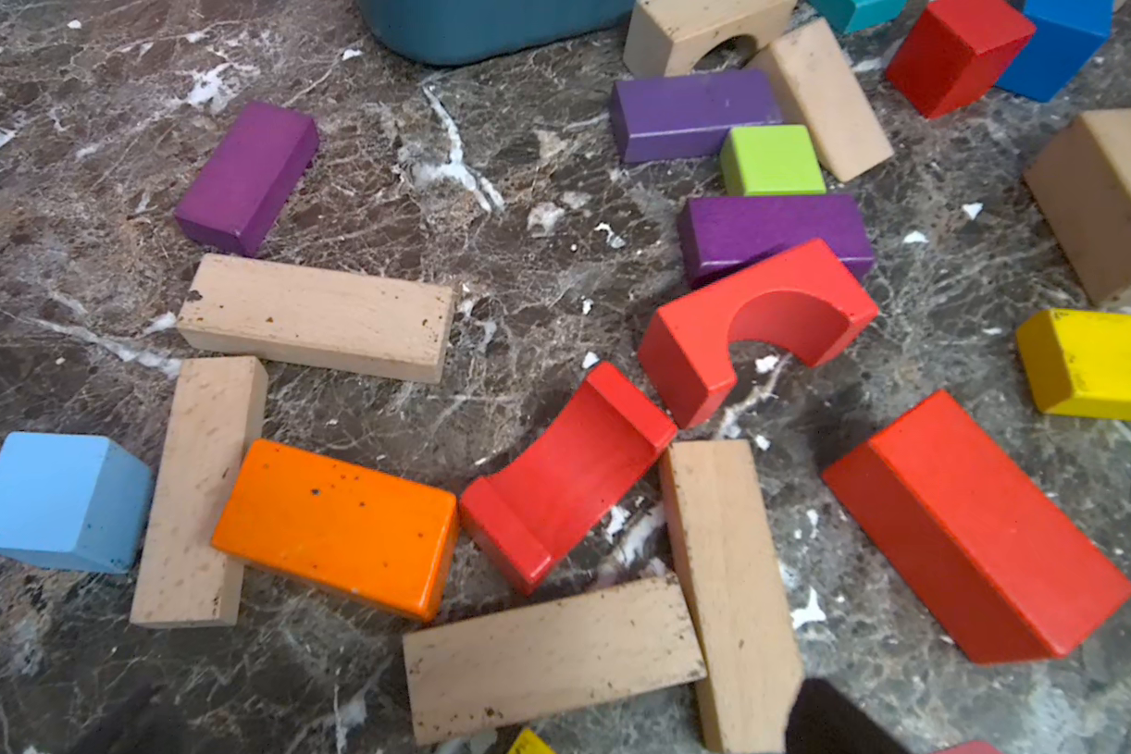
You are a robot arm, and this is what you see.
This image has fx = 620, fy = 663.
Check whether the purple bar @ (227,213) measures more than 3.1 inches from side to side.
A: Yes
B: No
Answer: B
